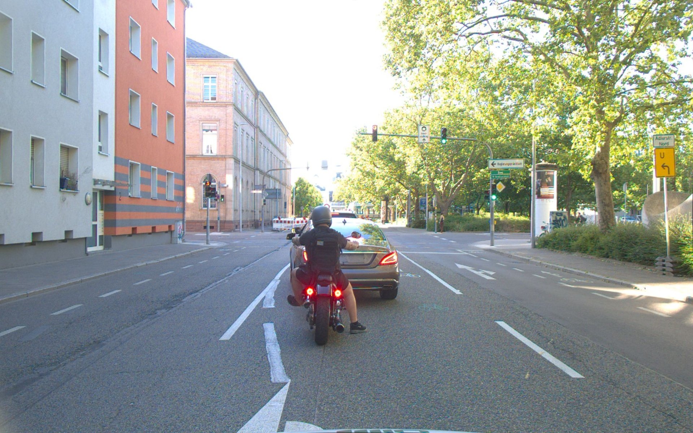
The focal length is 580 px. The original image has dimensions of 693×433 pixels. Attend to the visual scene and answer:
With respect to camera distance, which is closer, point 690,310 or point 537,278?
point 690,310

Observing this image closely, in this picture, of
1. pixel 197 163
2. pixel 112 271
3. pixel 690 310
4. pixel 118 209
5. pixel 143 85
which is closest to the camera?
pixel 690 310

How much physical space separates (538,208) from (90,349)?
28.8 m

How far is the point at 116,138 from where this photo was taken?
21.9 metres

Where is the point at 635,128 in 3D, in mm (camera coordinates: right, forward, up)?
(11653, 23991, 3331)

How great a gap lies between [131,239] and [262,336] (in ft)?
59.7

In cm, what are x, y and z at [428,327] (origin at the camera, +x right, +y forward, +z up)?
(105, 806, -151)

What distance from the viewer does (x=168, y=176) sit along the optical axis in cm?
2851

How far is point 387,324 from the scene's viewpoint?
26.7 feet

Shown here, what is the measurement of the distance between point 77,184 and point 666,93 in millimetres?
20775

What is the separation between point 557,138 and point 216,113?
98.7 feet

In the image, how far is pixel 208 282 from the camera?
13.6 metres

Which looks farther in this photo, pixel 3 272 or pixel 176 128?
pixel 176 128

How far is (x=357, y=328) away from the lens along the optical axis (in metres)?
7.55

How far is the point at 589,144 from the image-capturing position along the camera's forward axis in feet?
72.4

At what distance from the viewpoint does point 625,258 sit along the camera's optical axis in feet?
60.5

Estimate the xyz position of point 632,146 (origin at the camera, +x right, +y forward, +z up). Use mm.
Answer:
(12650, 26247, 2870)

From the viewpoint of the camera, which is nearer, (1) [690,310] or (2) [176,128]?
(1) [690,310]

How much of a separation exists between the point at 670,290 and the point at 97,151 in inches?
701

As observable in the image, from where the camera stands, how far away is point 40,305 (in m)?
10.2

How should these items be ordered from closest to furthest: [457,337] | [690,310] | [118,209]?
[457,337] → [690,310] → [118,209]

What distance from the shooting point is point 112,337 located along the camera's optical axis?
7598 millimetres

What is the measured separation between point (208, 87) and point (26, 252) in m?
39.1
